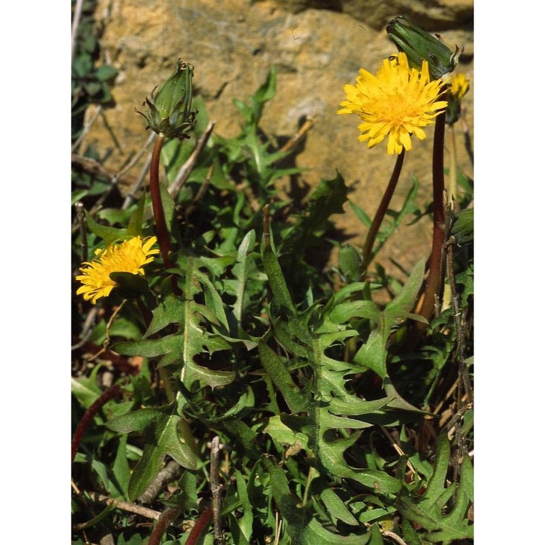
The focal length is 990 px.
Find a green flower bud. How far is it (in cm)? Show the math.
Position in the image: (172, 105)
Opposite edges: (165, 135), (184, 63)
Span in the image = sqrt((184 - 165)^2 + (135 - 63)^2) = 74 px
Real span ≈ 2.5 cm
Distance = focal length * real span / span in the image = 990 * 2.5 / 74 = 33.4 cm
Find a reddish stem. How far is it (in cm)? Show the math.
Position in the image: (435, 244)
Opposite edges: (413, 349), (443, 112)
Span in the image = sqrt((443 - 413)^2 + (349 - 112)^2) = 239 px
Real span ≈ 8.5 cm
Distance = focal length * real span / span in the image = 990 * 8.5 / 239 = 35.2 cm
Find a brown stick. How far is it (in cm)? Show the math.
Position in the image: (125, 505)
Opposite edges: (87, 493), (160, 516)
Span in the image = sqrt((160 - 87)^2 + (516 - 493)^2) = 77 px
Real span ≈ 2.7 cm
Distance = focal length * real span / span in the image = 990 * 2.7 / 77 = 34.7 cm
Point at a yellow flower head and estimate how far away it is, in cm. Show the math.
Position in the image: (394, 103)
Opposite edges: (338, 113), (442, 83)
Span in the image = sqrt((442 - 338)^2 + (113 - 83)^2) = 108 px
Real span ≈ 3.5 cm
Distance = focal length * real span / span in the image = 990 * 3.5 / 108 = 32.1 cm
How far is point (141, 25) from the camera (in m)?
0.442
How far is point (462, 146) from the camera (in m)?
0.429
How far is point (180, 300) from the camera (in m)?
0.354
